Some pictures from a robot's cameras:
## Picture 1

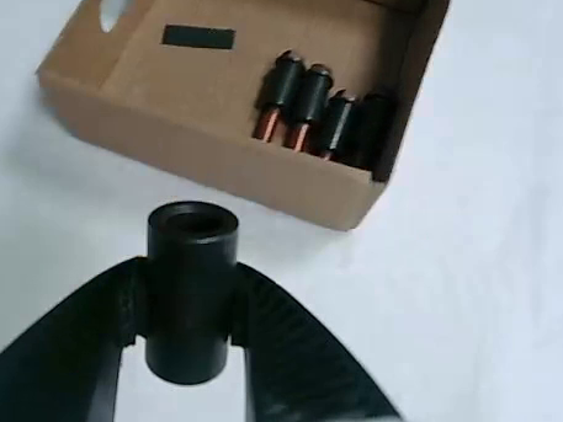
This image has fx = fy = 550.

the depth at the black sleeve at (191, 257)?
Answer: Approximately 124 mm.
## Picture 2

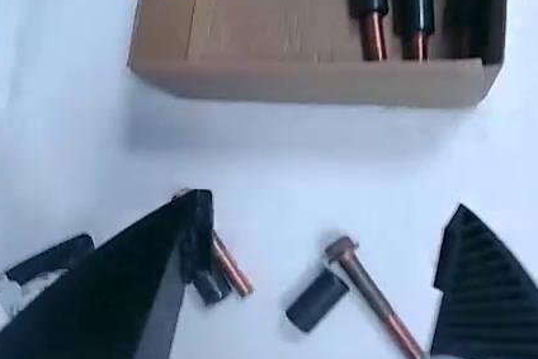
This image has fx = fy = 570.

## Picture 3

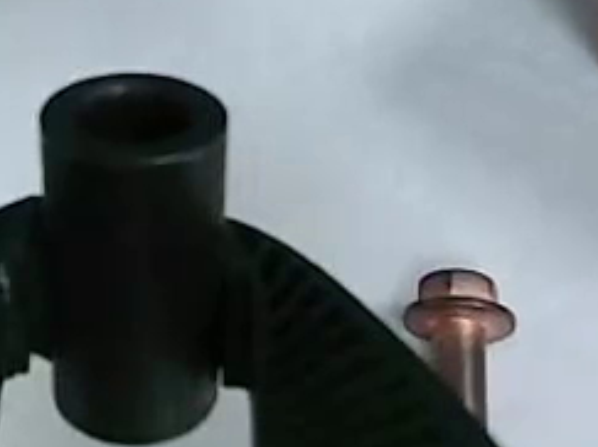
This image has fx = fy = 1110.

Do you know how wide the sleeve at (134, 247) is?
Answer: Approximately 24 mm.
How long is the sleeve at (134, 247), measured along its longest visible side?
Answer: Approximately 44 mm.
